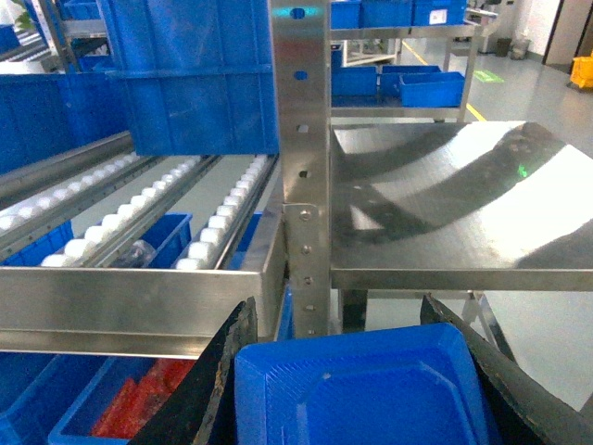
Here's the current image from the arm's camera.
**depth from camera for the spot at (261, 100)
Answer in cm. Answer in JSON.**
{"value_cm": 70.9}

**What is the Euclidean distance between the spot at (371, 394) and the spot at (106, 179) in cm? Answer in JSON.**
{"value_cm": 73.9}

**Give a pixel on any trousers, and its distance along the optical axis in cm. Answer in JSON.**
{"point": null, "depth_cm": null}

**Where in the image do you see a large blue bin, and how far from the camera (in cm)? Answer in JSON.**
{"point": [195, 83], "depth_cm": 70.9}

